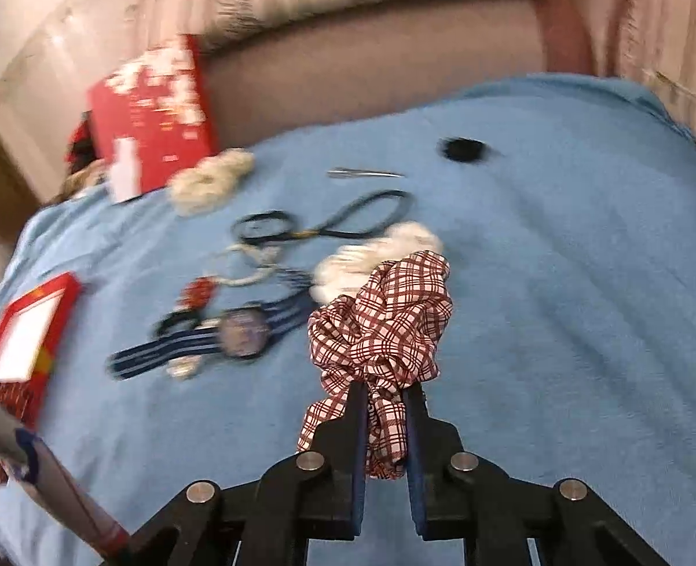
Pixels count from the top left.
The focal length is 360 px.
What distance is the point at <490, 407> from the camera at? A rough figure will do.
=> About 0.18 m
Estimate the real-world distance between the red-and-white plaid scrunchie at pixel <387, 317> and the blue striped watch at pixel <241, 334>. A rough figure will do.
=> About 0.16 m
Guess how far the metal hair clip at pixel <365, 173> is from the lens. A rough figure will do.
=> About 0.37 m
In terms of distance from the camera, by what margin does the blue striped watch at pixel <241, 334> exceed the point at <456, 396>? A rough figure will do.
=> About 0.07 m
How long would a straight line from the point at <361, 416> to the metal hair clip at pixel <365, 173> be? A rough figure will do.
=> About 0.31 m
Depth-wise, how much farther is the white spotted scrunchie at pixel <374, 253> than the red-and-white plaid scrunchie at pixel <387, 317>? A rough figure will do.
=> About 0.12 m
Estimate the distance from the camera to the point at <544, 186>. A rough figure will do.
=> About 0.28 m
